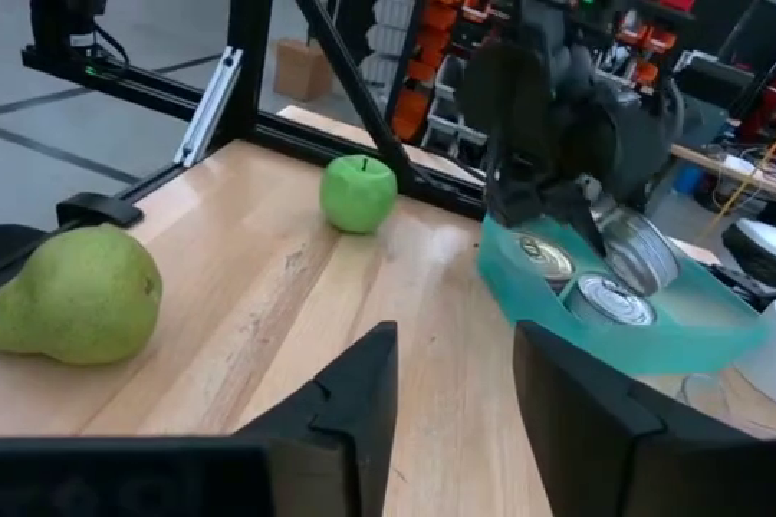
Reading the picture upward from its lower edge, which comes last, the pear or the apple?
The apple.
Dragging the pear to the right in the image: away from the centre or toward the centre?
Toward the centre.
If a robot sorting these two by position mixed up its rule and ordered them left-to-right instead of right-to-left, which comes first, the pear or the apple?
The pear.
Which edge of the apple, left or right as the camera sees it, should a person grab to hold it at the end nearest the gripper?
Right.
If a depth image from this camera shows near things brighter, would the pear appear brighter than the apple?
Yes.
